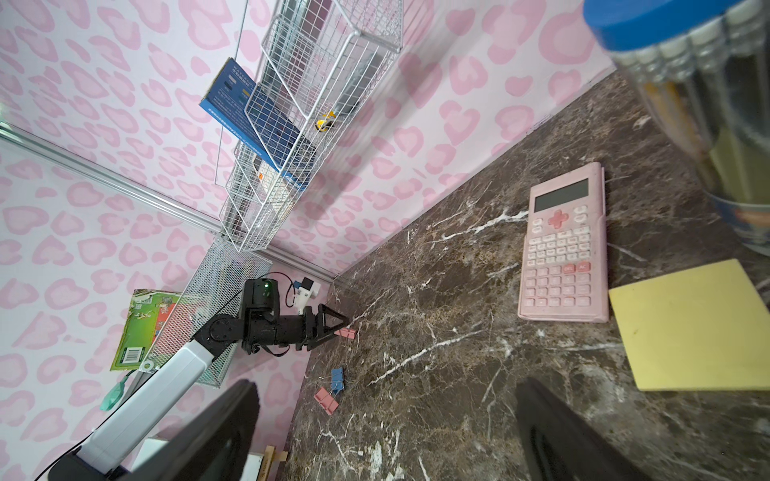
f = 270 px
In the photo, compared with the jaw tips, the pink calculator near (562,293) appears higher.
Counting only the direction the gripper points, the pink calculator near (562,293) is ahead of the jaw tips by 6.1 inches.
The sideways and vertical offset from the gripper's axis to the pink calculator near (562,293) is 6.9 inches right and 2.9 inches down.
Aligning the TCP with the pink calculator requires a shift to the right.
